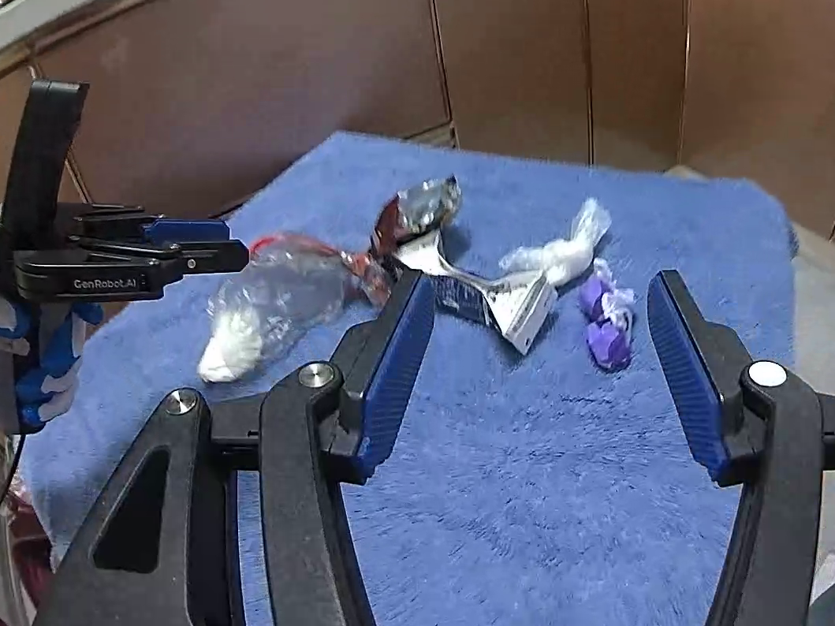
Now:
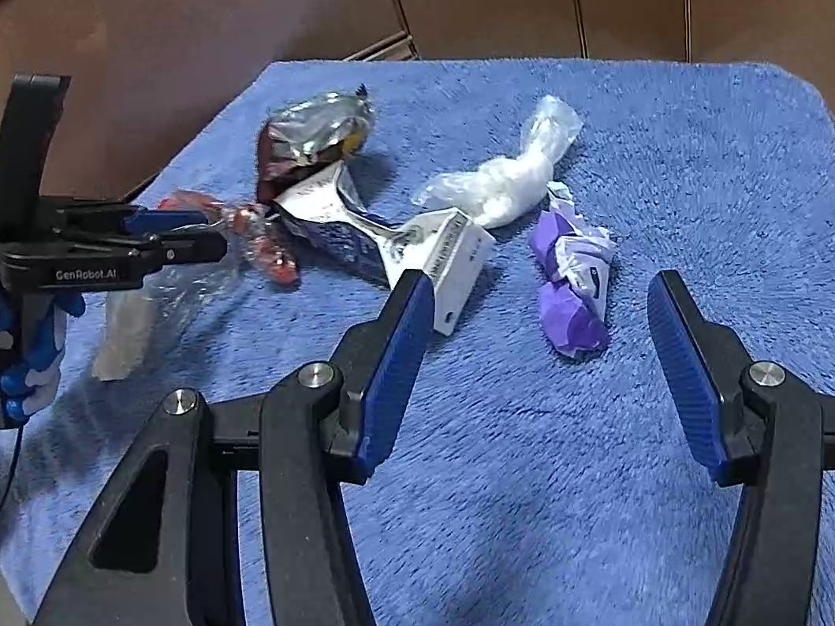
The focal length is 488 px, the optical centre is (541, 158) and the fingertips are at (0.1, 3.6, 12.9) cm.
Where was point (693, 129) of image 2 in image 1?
[686, 227]
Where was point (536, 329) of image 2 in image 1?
[585, 350]
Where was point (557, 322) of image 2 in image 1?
[601, 345]
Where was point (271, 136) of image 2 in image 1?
[397, 209]
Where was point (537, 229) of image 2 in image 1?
[586, 288]
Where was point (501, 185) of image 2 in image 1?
[560, 259]
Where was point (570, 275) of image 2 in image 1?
[612, 316]
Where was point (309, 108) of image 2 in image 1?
[416, 190]
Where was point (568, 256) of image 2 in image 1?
[610, 305]
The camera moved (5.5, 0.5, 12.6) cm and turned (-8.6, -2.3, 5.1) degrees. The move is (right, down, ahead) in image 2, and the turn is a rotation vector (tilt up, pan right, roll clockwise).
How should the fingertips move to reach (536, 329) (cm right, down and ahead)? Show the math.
Same point in image 1: (585, 350)
Lens distortion: small
With the camera's turn undone = (585, 350) rotated by (8.6, 2.3, -5.1) degrees = (615, 265)
Disparity in x = 615 − 536 = 79 px
Pixels from centre = 615 − 541 = 74 px
Depth = (focal length × move right − pixels from centre × move ahead) ÷ disparity = (488 × 5.5 − 74 × 12.6) ÷ 79 = (2684 − 932.4) ÷ 79 = 1751.6 ÷ 79 = 22.2 cm
Right of the camera ≈ -0.2 cm
Down from the camera ≈ 8.1 cm
From the fingertips = (right, down, depth) − fingertips = (-0.2, 8.1, 22.2) − (0.1, 3.6, 12.9) = (-0.3, 4.5, 9.3) cm
Would closing now pinch that exact spot? no
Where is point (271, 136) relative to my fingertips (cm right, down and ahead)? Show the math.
Same point in image 1: (397, 209)
Lens distortion: too large to triangulate
Estimated depth ≈ 24.7 cm
Right of the camera ≈ -15.4 cm
Down from the camera ≈ -1.3 cm
From the fingertips = (right, down, depth) − fingertips = (-15.4, -1.3, 24.7) − (0.1, 3.6, 12.9) = (-15.5, -4.9, 11.8) cm
Would closing now pinch that exact spot? no
